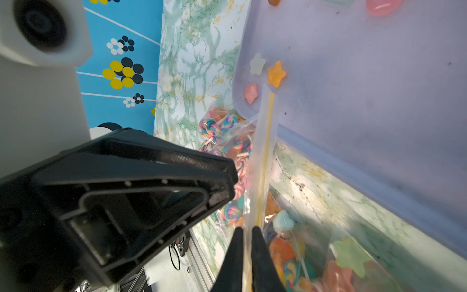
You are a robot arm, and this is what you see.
Question: Give the vertical distance between the gripper's pointing direction and the lilac plastic tray at (x=372, y=90) in the hand-mounted camera view. Report lengths in cm. A rough figure will do. Say it as you would aloud.
Answer: Up: seven centimetres.

Question: Along the approach direction, how far must the gripper still advance to reach the lilac plastic tray at (x=372, y=90) (cm)? A rough figure will do. Say it as you would aloud.
Answer: Five centimetres.

Question: Based on this wrist cam shot, is the lilac plastic tray at (x=372, y=90) left of where the TCP is now? Answer yes or no.
Answer: No.

